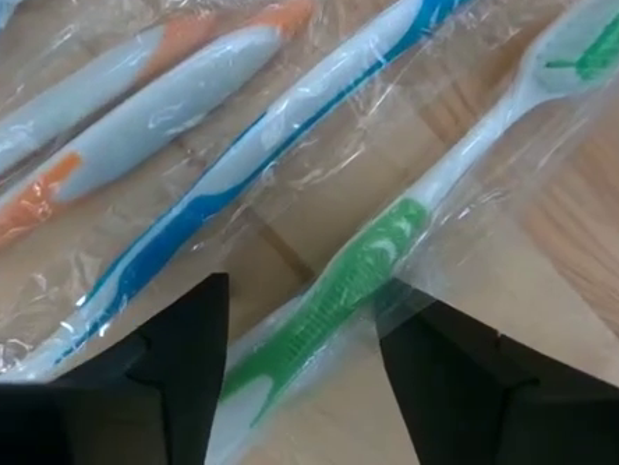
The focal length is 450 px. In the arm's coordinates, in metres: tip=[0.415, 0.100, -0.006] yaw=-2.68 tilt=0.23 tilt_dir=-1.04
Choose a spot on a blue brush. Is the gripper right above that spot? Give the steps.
Blue brush: pixel (275, 151)
Going straight down, the gripper lands at: (305, 292)
Offset right in the image ≈ -0.007 m
Offset up in the image ≈ 0.033 m
Image right, in the arm's axes = (cos(yaw), sin(yaw)) = (cos(-2.68), sin(-2.68)) = (-0.895, -0.445)
Image up, in the arm's axes = (-sin(yaw), cos(yaw)) = (0.445, -0.895)
Move = offset right · image right + offset up · image up = -0.007 · (-0.895, -0.445) + 0.033 · (0.445, -0.895) = (0.021, -0.026) m
Goal = tip + move = (0.415, 0.100) + (0.021, -0.026) = (0.436, 0.074) m
Distance to move = √(0.021² + (-0.026)²) = 0.033 m
Lined up (within 0.02 m)? 0.033 ≥ 0.02, so no
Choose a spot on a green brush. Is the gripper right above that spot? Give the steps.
Green brush: pixel (374, 264)
Going straight down, the gripper lands at: (305, 292)
Offset right in the image ≈ 0.013 m
Offset up in the image ≈ 0.010 m
Image right, in the arm's axes = (cos(yaw), sin(yaw)) = (cos(-2.68), sin(-2.68)) = (-0.895, -0.445)
Image up, in the arm's axes = (-sin(yaw), cos(yaw)) = (0.445, -0.895)
Move = offset right · image right + offset up · image up = 0.013 · (-0.895, -0.445) + 0.010 · (0.445, -0.895) = (-0.007, -0.015) m
Goal = tip + move = (0.415, 0.100) + (-0.007, -0.015) = (0.408, 0.085) m
Distance to move = √((-0.007)² + (-0.015)²) = 0.017 m
Lined up (within 0.02 m)? 0.017 < 0.02, so yes
